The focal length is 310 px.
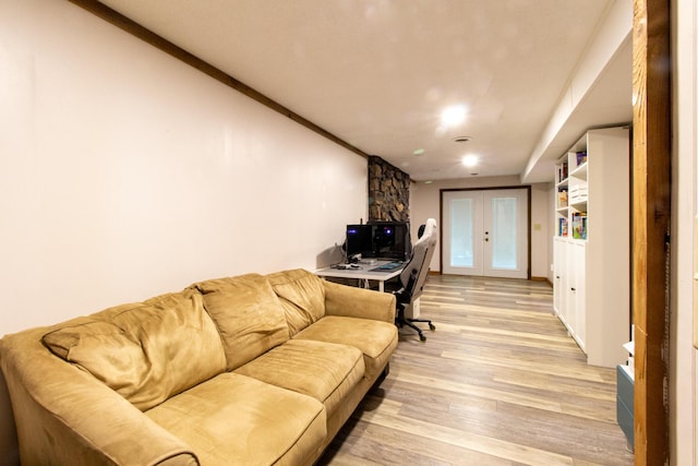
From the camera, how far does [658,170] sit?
0.66 meters

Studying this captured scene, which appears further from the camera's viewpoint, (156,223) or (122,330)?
(156,223)

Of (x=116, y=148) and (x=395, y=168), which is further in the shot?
(x=395, y=168)

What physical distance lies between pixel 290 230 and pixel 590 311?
2.76 m

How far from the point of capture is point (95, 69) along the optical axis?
1528 millimetres

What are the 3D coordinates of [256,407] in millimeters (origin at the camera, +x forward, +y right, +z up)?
(1284, -381, -722)

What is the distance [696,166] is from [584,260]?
2621 mm

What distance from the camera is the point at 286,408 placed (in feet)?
4.19

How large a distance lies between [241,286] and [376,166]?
332 cm

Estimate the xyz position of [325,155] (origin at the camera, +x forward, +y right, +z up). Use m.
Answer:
(3.57, -0.27, 0.89)

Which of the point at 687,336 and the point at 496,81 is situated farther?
the point at 496,81

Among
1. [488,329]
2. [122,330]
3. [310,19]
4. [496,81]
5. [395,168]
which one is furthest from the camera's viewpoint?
[395,168]

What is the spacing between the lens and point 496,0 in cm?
149

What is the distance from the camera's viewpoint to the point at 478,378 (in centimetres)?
249

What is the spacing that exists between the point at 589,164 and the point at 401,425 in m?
2.57

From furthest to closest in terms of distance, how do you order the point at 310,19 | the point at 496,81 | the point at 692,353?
the point at 496,81, the point at 310,19, the point at 692,353

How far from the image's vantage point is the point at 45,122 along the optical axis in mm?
1354

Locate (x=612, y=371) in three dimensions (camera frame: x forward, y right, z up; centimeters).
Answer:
(257, 218, -115)

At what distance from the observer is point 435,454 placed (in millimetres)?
1661

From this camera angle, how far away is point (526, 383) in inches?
94.6

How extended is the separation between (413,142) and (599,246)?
87.8 inches

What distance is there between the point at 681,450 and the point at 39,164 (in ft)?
7.38

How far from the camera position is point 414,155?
184 inches
